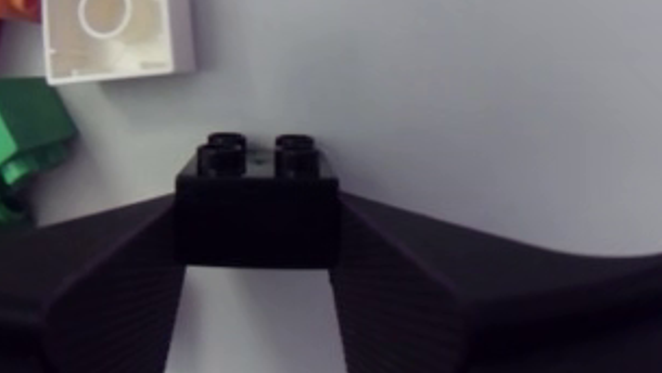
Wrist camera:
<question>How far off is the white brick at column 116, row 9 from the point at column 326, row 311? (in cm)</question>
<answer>Just about 9.5 cm.</answer>
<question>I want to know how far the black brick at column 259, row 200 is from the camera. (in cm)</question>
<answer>Somewhere near 9.6 cm.</answer>
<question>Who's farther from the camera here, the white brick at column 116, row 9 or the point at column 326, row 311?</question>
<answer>The point at column 326, row 311 is the farther one.</answer>
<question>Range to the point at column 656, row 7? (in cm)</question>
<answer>Roughly 11.8 cm.</answer>
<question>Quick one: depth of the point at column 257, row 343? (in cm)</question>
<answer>About 13.7 cm.</answer>
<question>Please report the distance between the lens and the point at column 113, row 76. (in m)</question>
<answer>I'd estimate 0.095 m.</answer>
